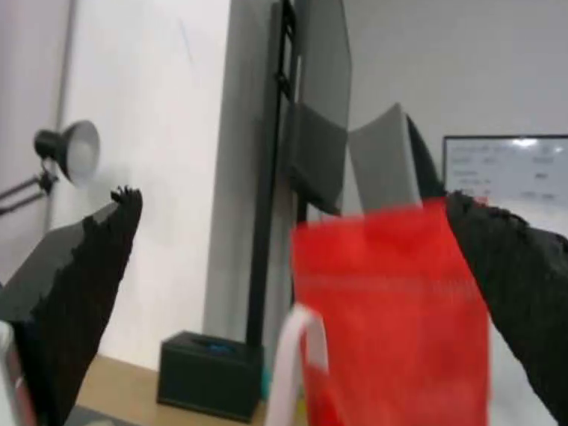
Question: Between the bag at <389, 321> and the surface at <184, 161>, which is at greater depth?
Answer: the surface at <184, 161>

Question: Is the camera more than 4000 mm away from the surface at <442, 14>? Return a boolean.
Answer: false

Question: Looking at this photo, what's the depth of the surface at <182, 216>?
Answer: 921 mm

Question: What's the camera depth reading for the surface at <78, 75>?
Answer: 1039 mm

Question: What's the distance to the surface at <236, 15> from the camera position?
Answer: 960 mm

Question: Can you tell how far the surface at <134, 54> is from the camera?
Answer: 991 mm

